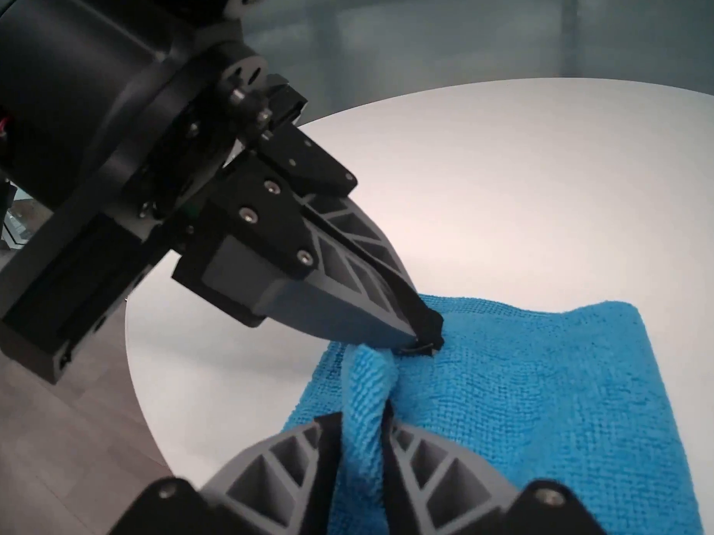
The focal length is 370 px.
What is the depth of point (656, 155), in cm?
30.2
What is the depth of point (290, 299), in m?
0.11
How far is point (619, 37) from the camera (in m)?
0.63
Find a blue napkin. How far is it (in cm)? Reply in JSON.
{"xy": [558, 398], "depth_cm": 12.4}
